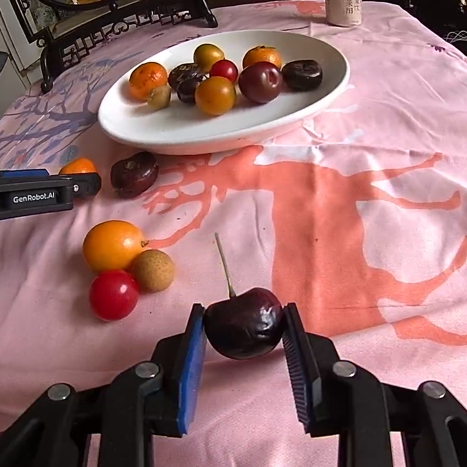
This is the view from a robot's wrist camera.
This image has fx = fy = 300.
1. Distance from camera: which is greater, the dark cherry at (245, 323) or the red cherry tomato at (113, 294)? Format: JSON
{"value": "red cherry tomato"}
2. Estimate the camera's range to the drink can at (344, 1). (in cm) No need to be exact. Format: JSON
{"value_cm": 37}
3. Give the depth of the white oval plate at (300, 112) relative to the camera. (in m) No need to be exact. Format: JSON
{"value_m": 0.20}
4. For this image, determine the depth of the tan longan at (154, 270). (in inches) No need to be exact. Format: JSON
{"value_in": 6}
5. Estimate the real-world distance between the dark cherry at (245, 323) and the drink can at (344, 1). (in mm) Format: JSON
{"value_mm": 525}
